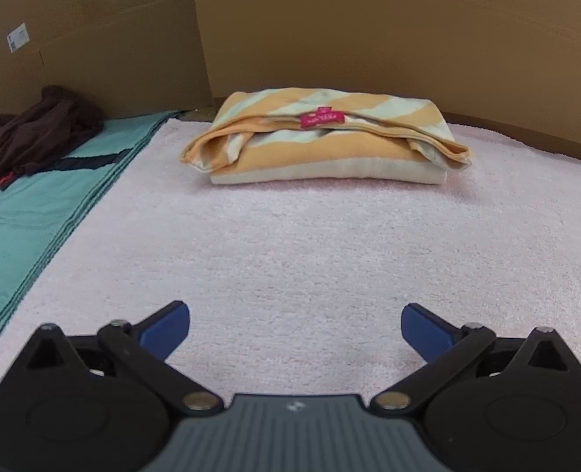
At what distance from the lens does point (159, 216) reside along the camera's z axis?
25.8 centimetres

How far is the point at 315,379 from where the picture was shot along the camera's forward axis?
0.15 m

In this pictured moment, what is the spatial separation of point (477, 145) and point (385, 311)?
24.6 centimetres

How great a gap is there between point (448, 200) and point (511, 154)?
139 mm

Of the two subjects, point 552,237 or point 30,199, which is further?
point 30,199

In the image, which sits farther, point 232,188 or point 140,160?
point 140,160

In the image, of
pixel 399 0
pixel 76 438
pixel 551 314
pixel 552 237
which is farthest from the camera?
pixel 399 0

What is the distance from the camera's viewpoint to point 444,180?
258 mm

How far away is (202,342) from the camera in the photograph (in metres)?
0.17

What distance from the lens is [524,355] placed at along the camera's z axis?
0.07m

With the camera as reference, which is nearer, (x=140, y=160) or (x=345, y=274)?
(x=345, y=274)

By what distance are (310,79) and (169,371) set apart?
0.35 m

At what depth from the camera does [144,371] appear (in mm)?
69

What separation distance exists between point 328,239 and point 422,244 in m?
0.07

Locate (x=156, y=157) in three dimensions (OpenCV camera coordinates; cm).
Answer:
(-14.7, -8.5, 33.0)

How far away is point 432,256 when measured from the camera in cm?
20.8

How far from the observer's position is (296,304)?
189 mm

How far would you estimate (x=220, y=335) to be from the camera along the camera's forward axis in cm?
17.6

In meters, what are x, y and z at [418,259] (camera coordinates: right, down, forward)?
(0.086, 0.016, 0.208)

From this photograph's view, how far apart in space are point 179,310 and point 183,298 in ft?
0.23

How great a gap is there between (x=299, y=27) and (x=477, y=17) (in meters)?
0.20

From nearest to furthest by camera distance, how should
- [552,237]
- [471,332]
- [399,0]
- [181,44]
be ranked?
[471,332] < [552,237] < [399,0] < [181,44]

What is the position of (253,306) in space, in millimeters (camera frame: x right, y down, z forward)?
(-22, 42, 189)
